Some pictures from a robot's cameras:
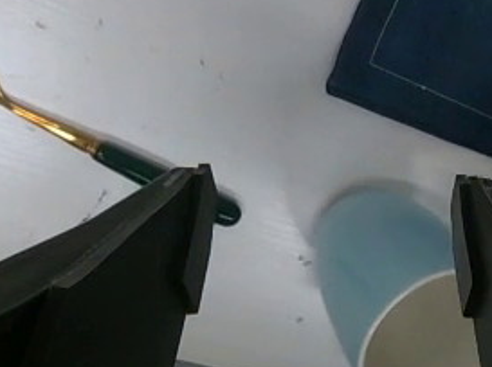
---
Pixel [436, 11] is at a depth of 35.6cm.
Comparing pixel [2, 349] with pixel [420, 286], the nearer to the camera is pixel [2, 349].
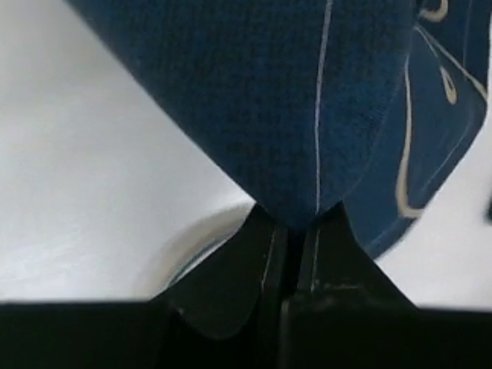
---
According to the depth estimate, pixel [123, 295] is 43.2cm from the camera.
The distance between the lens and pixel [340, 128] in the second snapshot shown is 13.1cm.
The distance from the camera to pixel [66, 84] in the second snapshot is 37.4cm.
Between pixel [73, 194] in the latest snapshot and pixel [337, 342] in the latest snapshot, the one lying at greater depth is pixel [73, 194] in the latest snapshot.
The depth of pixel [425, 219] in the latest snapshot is 52.4cm.
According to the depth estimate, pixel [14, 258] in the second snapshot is 39.5cm from the camera.
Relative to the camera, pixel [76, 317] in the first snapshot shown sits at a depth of 9.4cm.
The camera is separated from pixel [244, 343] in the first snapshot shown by 43.5cm.
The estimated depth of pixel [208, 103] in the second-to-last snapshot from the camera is 36.8cm.
